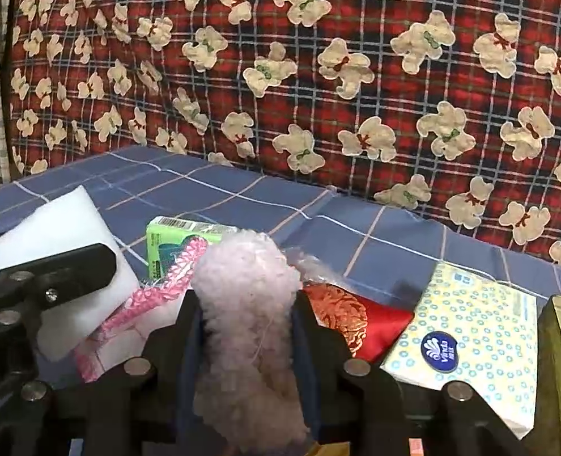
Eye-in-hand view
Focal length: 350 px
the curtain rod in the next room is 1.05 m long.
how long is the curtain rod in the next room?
it's 1.05 m long.
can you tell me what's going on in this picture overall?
a black gripper is reaching toward a fluffy pale pink thing on a blue checked cloth. around it are a few other items, like a shiny red pouch, a green packet and a patterned pack with a round blue sticker. behind it all hangs red and dark plaid fabric covered in little teddy bears.
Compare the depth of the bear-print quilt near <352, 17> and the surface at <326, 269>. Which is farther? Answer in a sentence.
The bear-print quilt near <352, 17> lies farther out.
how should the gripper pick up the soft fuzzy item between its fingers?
close gently around the middle so it doesn't get squashed, then lift it straight up.
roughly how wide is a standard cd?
a standard cd is about 12 cm across.
